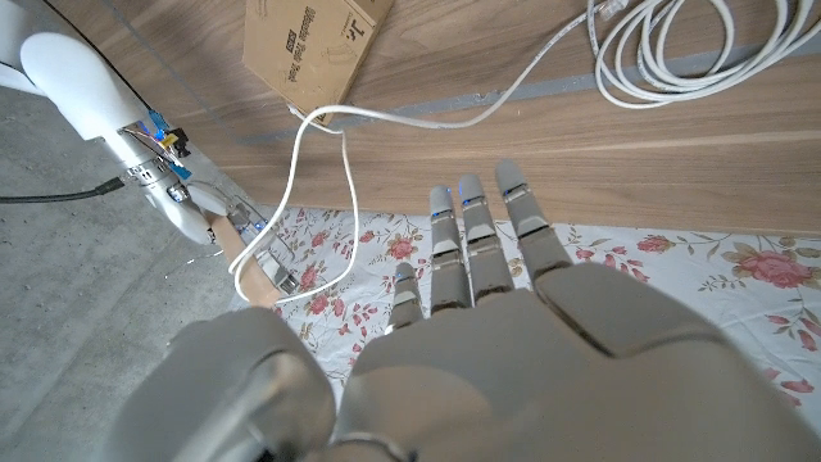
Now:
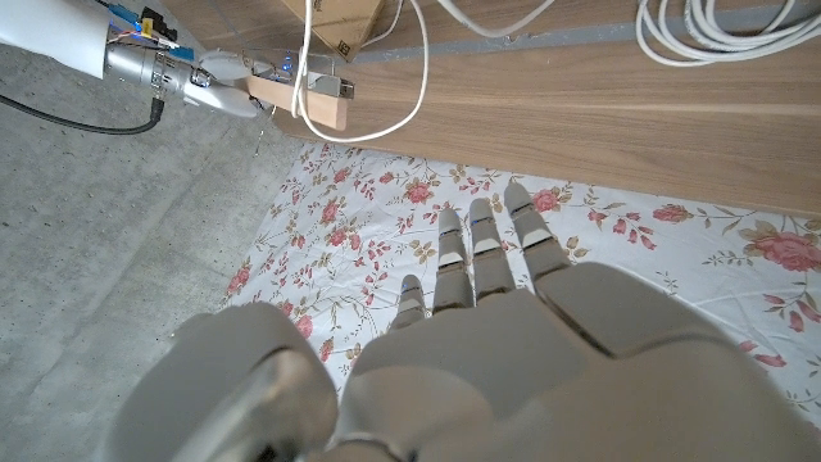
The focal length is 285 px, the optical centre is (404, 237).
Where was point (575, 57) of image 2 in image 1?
[543, 107]
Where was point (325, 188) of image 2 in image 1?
[302, 253]
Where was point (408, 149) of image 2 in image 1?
[387, 206]
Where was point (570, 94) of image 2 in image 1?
[542, 141]
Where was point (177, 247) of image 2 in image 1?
[132, 336]
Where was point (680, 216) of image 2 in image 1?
[663, 245]
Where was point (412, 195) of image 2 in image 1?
[395, 252]
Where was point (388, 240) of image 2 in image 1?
[374, 302]
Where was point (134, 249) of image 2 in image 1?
[76, 346]
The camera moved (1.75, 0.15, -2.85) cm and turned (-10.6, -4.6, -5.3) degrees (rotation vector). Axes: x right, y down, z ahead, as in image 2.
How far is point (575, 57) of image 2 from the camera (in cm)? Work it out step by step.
In image 1: (543, 107)
Lens distortion: small, but non-square pixels can throw off triangulation
Estimated depth: about 36.8 cm
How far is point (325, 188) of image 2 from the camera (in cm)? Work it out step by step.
In image 1: (302, 253)
Lens distortion: small
With the camera's turn undone = (302, 253) rotated by (10.6, 4.6, 5.3) degrees = (328, 192)
Disparity in y = 192 - 188 = 4 px, too small to triangulate
Estimated depth: about 90.0 cm
